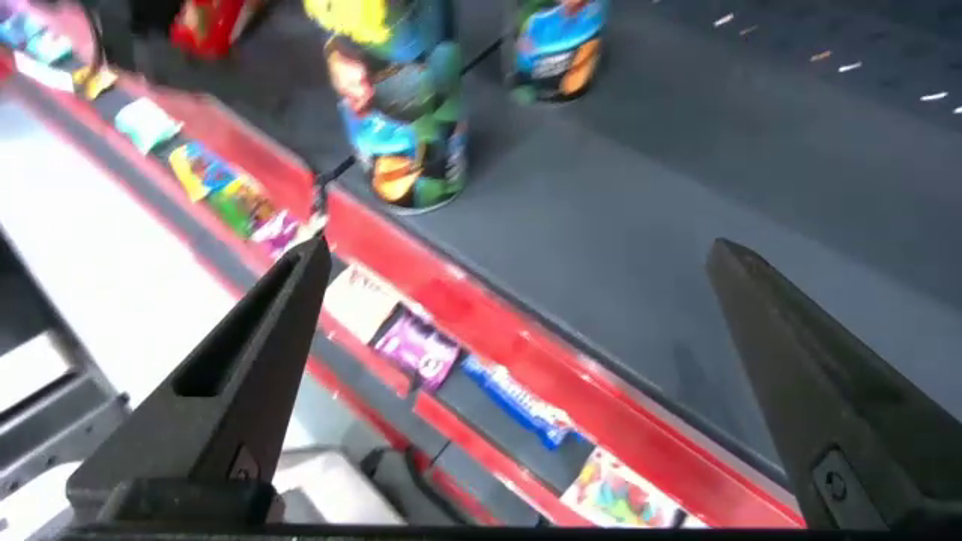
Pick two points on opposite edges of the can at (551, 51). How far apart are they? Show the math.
Physical size ≈ 6.6 cm
Edge pixels: (502, 51), (600, 51)
Size in pixels = 600 − 502 = 98 px
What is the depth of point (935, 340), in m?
0.252
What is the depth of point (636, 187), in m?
0.310
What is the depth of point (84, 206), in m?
1.400
